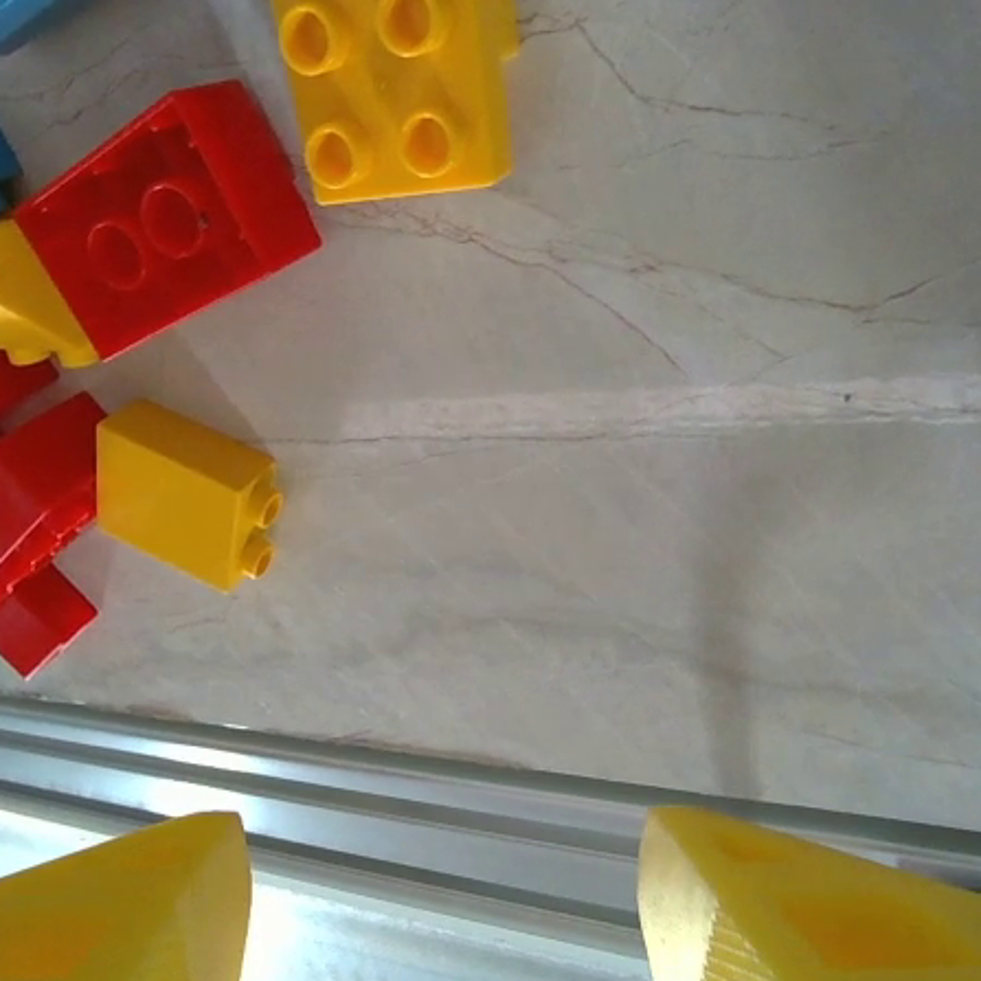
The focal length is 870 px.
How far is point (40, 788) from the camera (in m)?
0.340
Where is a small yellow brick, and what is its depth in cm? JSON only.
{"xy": [185, 494], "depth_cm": 19.4}
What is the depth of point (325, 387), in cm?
18.3
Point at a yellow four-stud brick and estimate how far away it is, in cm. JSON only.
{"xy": [393, 88], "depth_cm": 12.5}
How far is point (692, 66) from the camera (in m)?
0.127
